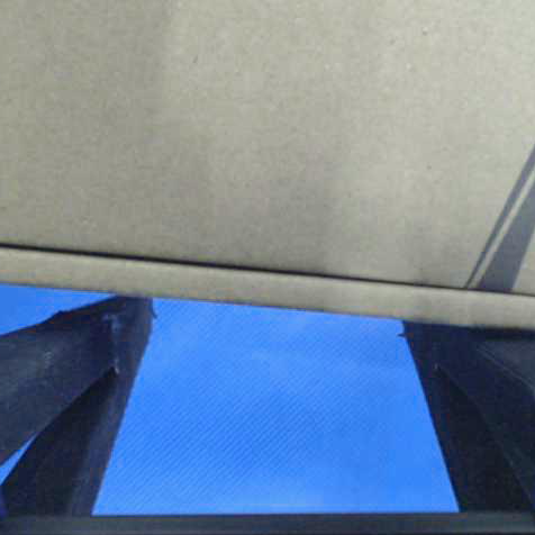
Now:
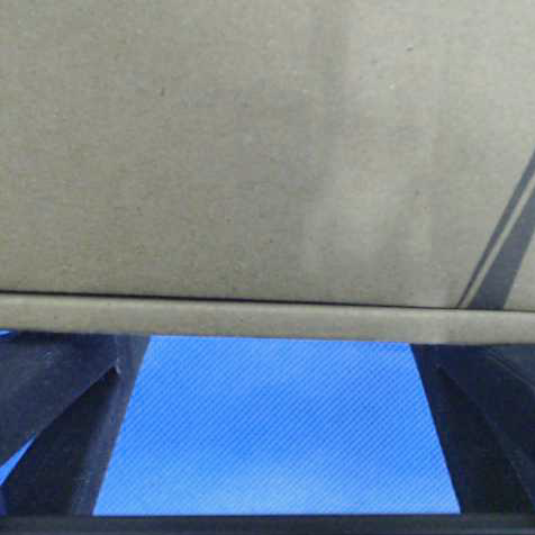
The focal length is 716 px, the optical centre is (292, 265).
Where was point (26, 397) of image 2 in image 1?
on the gripper
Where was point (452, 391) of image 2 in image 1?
on the gripper
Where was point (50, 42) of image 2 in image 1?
out of view
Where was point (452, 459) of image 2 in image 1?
on the gripper
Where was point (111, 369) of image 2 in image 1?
on the gripper
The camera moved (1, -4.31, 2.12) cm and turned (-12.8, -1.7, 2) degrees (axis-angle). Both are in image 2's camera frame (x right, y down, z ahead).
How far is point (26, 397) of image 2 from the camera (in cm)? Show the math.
Same point in image 1: it moves with the camera, so can't triangulate
Estimated depth ≈ 9.5 cm
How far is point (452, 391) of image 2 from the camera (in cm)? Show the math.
Same point in image 1: it moves with the camera, so can't triangulate
Estimated depth ≈ 13.5 cm
